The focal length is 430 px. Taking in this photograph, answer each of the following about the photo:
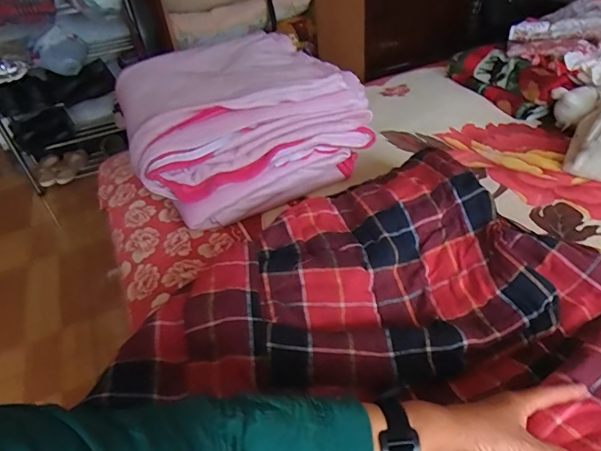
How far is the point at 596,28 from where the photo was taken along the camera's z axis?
105.8 centimetres

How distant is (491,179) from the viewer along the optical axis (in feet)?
2.848

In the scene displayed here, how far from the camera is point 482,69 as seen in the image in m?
1.174

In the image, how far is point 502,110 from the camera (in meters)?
1.122

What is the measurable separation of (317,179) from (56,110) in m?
1.223

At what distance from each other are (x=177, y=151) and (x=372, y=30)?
121.2 centimetres

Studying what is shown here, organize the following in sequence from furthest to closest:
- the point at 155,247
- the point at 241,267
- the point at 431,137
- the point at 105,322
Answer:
1. the point at 105,322
2. the point at 431,137
3. the point at 155,247
4. the point at 241,267

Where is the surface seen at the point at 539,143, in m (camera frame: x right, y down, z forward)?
(0.562, -0.194, 0.986)

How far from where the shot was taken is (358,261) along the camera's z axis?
58.7 centimetres

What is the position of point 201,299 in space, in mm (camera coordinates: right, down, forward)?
(-131, 98, 569)

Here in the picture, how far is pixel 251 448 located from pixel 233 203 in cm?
53.9

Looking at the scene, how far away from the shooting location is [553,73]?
1031 mm

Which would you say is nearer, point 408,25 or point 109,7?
point 109,7

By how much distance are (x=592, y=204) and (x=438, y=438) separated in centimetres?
64.8

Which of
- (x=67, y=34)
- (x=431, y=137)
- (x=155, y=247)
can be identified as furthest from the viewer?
(x=67, y=34)

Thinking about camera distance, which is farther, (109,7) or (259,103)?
(109,7)

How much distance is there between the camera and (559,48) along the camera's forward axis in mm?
1098

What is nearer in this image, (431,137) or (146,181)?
(146,181)

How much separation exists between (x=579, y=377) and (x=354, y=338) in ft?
0.785

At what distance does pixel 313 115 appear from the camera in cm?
78.8

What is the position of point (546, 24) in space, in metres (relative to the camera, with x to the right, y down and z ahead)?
(0.659, -0.536, 1.118)

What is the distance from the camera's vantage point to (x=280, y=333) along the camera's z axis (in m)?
0.524

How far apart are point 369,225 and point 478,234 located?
159 mm
